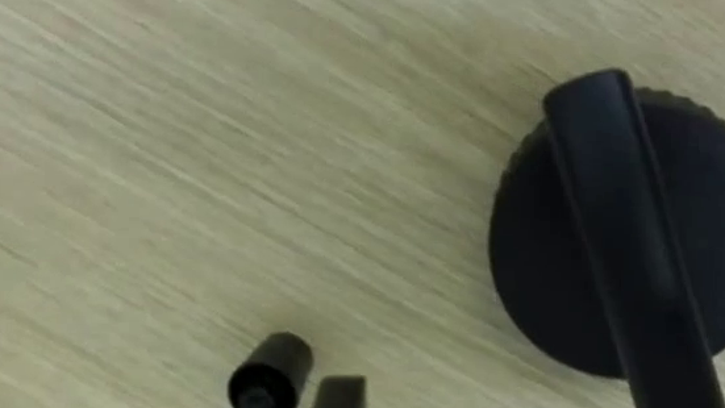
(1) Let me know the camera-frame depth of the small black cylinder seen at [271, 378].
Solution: 23.7 cm.
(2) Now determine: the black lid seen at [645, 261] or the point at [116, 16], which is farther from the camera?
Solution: The point at [116, 16].
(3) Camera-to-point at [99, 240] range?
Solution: 26.1 cm.
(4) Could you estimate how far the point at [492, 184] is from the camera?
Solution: 23.9 cm.
